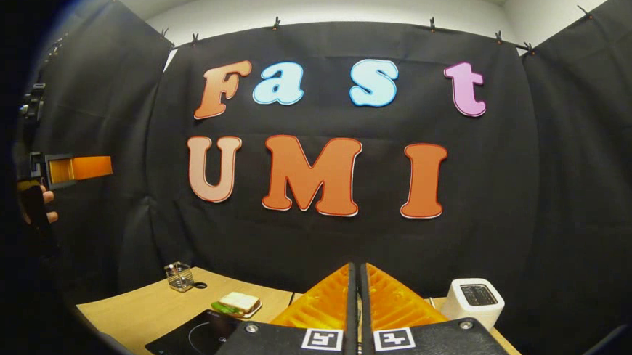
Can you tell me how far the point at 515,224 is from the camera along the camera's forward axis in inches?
24.71

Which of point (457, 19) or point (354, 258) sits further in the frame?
point (457, 19)

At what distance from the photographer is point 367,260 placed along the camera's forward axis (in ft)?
2.58

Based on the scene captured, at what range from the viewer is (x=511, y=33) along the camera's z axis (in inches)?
37.62

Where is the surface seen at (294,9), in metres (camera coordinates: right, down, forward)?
(-0.193, -1.171, 1.085)

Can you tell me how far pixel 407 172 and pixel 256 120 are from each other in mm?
594

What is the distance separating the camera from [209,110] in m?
0.86

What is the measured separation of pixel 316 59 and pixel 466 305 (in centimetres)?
102.2

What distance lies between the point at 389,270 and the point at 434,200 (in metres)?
0.34

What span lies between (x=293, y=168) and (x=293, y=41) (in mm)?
612

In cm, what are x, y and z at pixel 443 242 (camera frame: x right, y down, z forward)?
(45.1, 28.0, 72.4)

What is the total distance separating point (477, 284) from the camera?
442mm

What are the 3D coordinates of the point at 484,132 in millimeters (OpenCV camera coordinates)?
(616, -185, 680)

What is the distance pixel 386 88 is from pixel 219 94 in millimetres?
677

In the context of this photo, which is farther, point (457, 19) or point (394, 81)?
point (457, 19)

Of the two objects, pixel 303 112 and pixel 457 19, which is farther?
pixel 457 19

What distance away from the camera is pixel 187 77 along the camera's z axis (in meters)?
0.88

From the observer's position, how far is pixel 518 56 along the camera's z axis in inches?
24.51

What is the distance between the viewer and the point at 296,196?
2.692ft

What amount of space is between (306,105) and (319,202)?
0.40 m

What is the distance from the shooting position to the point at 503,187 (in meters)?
0.66
